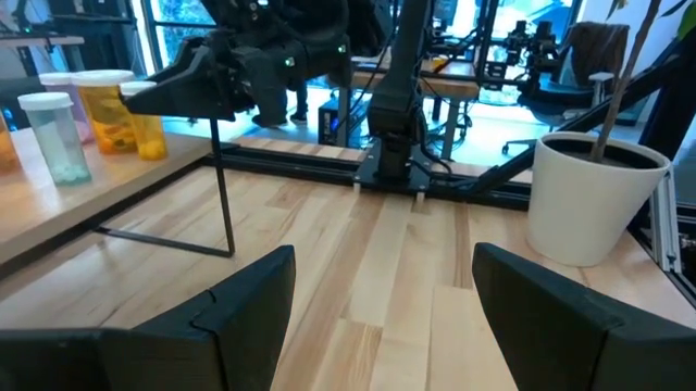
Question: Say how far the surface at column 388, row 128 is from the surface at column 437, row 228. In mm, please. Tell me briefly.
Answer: 174 millimetres

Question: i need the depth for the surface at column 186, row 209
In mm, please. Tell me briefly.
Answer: Approximately 523 millimetres.

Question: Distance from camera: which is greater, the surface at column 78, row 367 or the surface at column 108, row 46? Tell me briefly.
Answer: The more distant is the surface at column 108, row 46.

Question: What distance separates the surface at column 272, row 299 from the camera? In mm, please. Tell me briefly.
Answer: The depth is 84 millimetres.

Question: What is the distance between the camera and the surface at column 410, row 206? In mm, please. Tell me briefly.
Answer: Its depth is about 559 millimetres.

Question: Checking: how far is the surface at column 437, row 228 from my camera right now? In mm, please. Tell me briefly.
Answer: 504 millimetres.

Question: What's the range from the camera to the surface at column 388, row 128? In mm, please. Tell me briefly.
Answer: Roughly 556 millimetres.

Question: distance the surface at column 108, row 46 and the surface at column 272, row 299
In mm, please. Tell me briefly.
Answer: Best guess: 4572 millimetres.

